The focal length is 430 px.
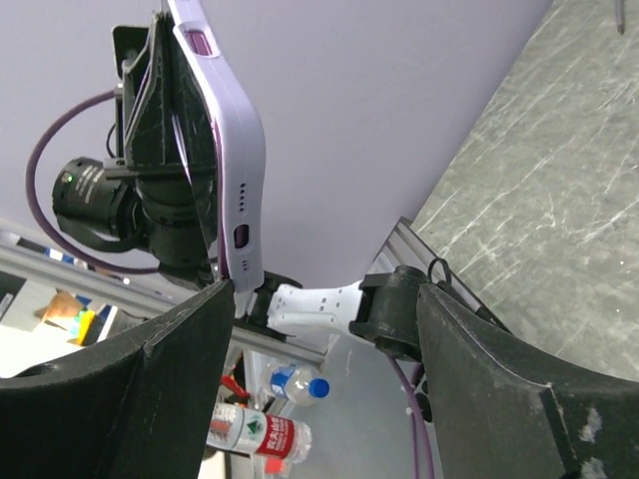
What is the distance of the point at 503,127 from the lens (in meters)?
0.604

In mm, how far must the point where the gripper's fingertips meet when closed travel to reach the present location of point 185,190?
177

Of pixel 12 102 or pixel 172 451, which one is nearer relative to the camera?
pixel 172 451

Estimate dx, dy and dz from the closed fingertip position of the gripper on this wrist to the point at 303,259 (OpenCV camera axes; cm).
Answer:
(-2.9, 1.8, 61.0)

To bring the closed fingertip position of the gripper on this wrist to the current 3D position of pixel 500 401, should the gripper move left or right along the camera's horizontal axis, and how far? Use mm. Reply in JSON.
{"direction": "right", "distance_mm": 28}

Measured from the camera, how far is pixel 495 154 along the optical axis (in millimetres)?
595

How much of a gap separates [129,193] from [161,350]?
0.899 feet

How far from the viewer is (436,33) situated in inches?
24.96

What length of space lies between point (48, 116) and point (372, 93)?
0.471 metres

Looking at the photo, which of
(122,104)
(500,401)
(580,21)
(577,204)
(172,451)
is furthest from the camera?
(580,21)

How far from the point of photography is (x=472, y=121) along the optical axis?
692 mm

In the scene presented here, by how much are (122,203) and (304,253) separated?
44.2 centimetres

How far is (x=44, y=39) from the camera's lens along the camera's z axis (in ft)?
1.937

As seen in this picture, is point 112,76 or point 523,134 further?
point 112,76

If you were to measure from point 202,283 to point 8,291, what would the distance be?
593 mm

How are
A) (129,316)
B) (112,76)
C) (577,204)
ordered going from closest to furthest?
(577,204) < (112,76) < (129,316)

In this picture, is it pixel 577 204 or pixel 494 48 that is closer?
pixel 577 204

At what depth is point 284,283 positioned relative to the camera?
60.7cm

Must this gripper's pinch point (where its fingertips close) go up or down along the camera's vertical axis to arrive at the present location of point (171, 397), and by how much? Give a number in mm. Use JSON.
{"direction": "down", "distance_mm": 17}

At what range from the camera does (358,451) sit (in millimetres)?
594

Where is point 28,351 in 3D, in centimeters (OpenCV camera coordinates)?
(-198.8, 76.8, 303.8)

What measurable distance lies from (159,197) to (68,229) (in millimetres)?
98

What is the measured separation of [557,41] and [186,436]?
0.668 m

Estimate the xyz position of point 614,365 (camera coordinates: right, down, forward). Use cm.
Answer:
(24.3, 10.4, 34.3)

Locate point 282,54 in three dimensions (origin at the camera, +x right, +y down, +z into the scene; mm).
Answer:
(-53, -266, 622)

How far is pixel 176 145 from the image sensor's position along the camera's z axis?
246 mm

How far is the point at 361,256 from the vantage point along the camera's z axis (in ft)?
2.525
